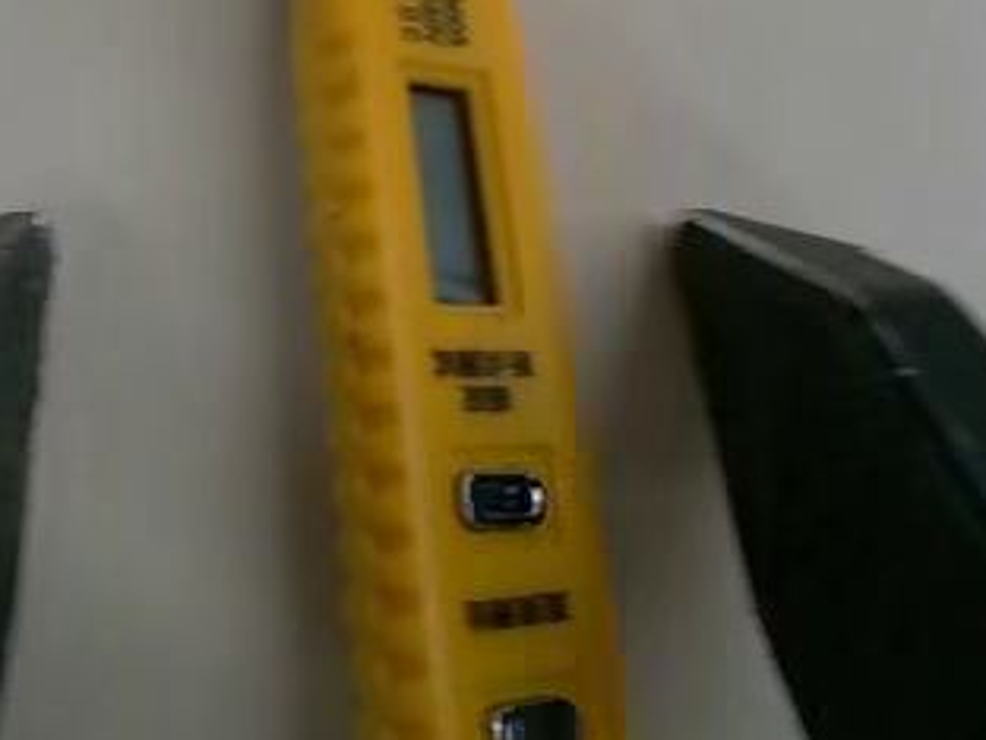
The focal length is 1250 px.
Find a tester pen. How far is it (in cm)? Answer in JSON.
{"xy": [406, 387], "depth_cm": 8.3}
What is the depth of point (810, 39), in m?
0.10
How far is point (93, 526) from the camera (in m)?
0.09
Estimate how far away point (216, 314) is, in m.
0.09
